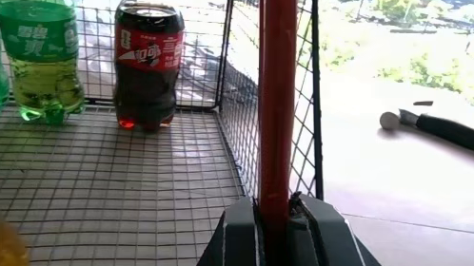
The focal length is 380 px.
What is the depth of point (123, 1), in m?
0.319
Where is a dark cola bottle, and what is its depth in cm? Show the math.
Pixel: (149, 26)
Edges: (115, 38), (181, 38)
Size in the image = 181 - 115 = 66 px
Real size ≈ 5.7 cm
Depth = focal length × real size / size in the image = 380 × 5.7 / 66 = 32.8 cm
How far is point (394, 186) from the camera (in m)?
0.383
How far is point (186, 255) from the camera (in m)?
0.253
